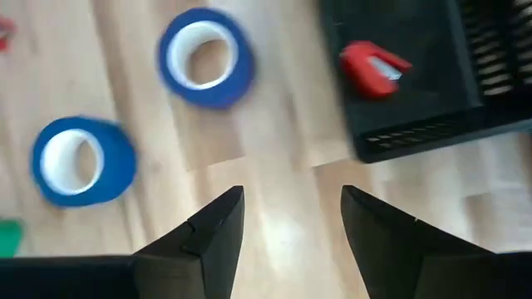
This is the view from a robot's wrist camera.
If the end effector should aim straight at the black basket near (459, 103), what in-plane move is needed?
(A) 11.1 cm right; 2.3 cm down (B) 11.1 cm left; 2.3 cm down (C) 11.1 cm right; 2.3 cm up (D) 11.1 cm left; 2.3 cm up
Answer: C
Depth of the blue tape roll near (69, 131) from the viewer?
(A) 17.8 cm (B) 29.1 cm
Answer: A
How far is the red stapler near (374, 66) beyond where the jaws currently end, along the gripper axis?
(A) 2.7 cm (B) 7.1 cm (C) 4.3 cm
Answer: B
